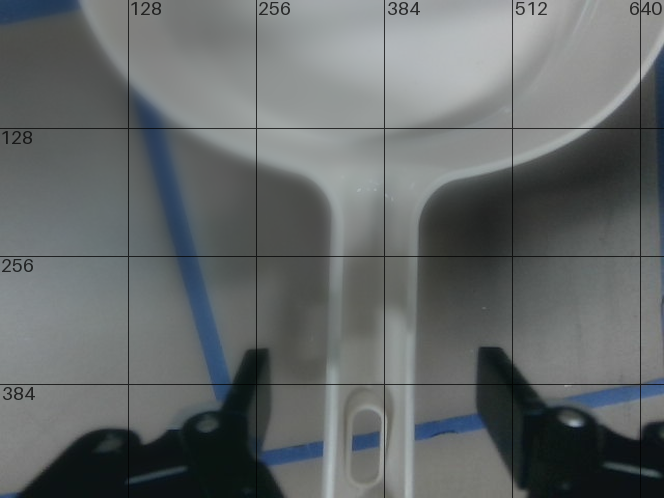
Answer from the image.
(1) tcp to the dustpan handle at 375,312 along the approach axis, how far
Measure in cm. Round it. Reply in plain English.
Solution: About 2 cm, forward only.
